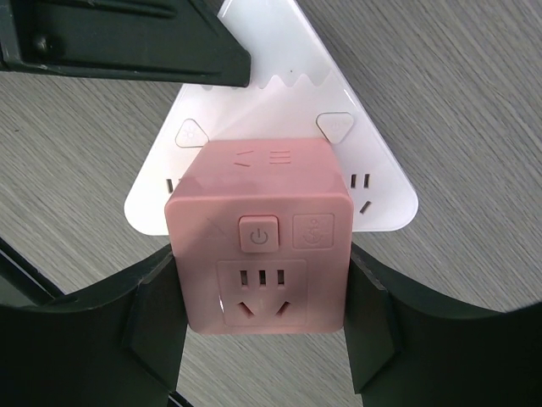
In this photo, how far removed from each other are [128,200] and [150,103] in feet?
0.190

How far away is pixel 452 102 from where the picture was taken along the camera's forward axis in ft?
0.591

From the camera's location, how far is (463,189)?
192 millimetres

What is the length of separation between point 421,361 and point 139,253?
0.186 meters

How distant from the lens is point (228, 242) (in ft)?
0.349

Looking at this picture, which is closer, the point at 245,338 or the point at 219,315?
the point at 219,315

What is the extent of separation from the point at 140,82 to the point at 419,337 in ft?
0.601

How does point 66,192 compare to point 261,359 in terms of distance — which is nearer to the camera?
point 66,192

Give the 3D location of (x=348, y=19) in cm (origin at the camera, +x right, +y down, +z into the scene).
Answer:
(4.0, -9.6, 17.2)

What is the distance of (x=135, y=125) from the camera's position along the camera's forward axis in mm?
190

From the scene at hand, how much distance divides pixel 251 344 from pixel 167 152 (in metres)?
0.143

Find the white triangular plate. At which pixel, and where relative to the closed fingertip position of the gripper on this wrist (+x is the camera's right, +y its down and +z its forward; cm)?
[279,110], offset (0.6, -5.9, -0.1)

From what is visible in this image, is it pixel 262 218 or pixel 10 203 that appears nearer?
pixel 262 218

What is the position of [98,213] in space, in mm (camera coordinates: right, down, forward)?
(-108, 6, 205)

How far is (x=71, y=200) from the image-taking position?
204 mm

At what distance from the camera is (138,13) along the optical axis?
0.381 ft

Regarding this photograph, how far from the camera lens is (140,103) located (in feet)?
0.614

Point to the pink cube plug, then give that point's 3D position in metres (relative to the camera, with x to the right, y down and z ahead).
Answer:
(258,195), at (-0.004, -0.002, 0.101)

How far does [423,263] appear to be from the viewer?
0.205m
